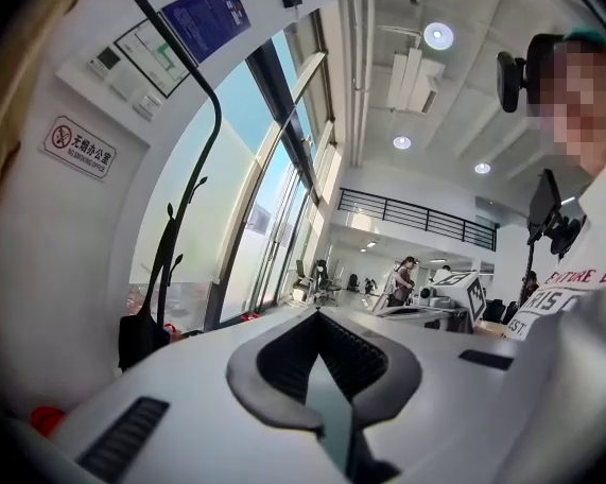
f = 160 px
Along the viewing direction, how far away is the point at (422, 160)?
4.56 m

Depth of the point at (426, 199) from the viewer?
4.50 m

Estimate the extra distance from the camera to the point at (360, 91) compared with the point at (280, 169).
0.52 m

